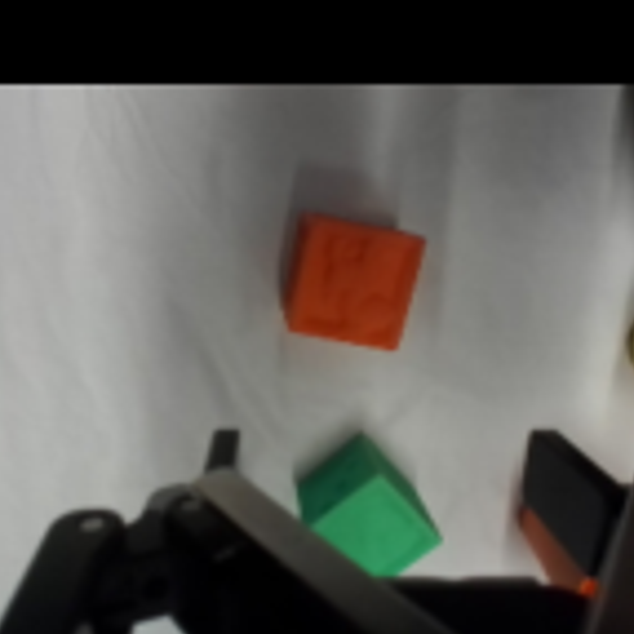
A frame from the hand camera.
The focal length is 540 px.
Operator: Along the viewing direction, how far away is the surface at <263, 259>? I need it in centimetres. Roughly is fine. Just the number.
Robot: 30
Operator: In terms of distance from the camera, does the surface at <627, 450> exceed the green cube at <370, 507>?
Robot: Yes
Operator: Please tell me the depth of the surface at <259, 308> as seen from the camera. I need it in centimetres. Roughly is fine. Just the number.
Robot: 31
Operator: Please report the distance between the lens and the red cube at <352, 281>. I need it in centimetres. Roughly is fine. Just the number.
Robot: 26
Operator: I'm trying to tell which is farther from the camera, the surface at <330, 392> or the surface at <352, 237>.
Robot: surface at <330, 392>
